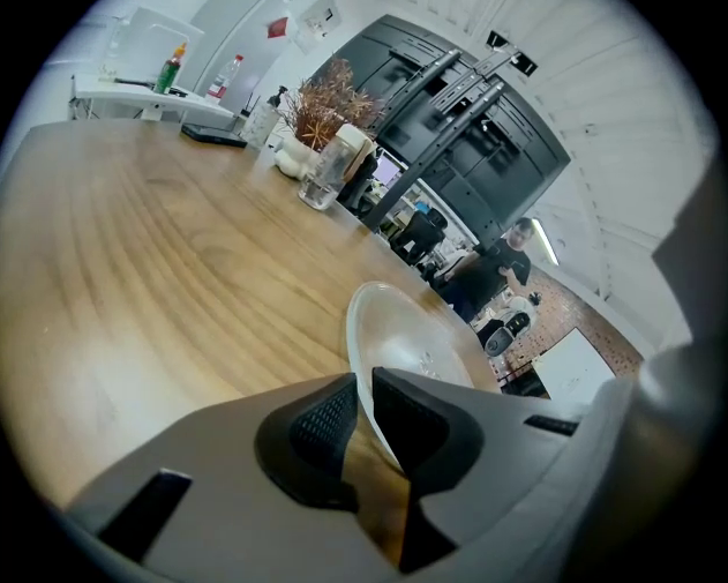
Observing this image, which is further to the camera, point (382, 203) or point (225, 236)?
point (382, 203)

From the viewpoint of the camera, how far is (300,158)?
31.8 cm

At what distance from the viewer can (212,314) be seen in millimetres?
88

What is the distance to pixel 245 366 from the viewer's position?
0.09 m

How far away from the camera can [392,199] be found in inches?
22.71

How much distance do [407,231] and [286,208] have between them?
2318 millimetres

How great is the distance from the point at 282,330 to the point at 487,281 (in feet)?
5.34

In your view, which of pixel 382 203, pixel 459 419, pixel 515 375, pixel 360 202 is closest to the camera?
pixel 459 419

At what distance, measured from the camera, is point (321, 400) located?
7.3 cm

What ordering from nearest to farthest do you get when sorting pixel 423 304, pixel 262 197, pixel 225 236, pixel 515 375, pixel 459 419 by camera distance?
pixel 459 419 < pixel 225 236 < pixel 262 197 < pixel 423 304 < pixel 515 375

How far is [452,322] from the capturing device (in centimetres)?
45.0

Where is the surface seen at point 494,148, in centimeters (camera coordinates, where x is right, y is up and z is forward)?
(53.9, 58.9, 49.0)

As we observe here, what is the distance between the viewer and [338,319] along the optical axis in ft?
0.54

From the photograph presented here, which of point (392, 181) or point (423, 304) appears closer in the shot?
point (423, 304)

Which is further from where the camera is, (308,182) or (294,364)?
(308,182)

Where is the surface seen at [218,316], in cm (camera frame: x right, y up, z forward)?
(-9.2, -1.6, 9.1)

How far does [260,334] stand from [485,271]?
5.395ft

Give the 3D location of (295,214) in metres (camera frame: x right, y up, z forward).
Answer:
(-0.106, 0.121, 0.248)

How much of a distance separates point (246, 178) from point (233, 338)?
0.878 feet

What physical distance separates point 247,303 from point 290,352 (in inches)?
1.86

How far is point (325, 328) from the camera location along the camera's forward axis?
0.15 metres

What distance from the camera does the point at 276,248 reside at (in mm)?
169

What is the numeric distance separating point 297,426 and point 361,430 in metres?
0.07
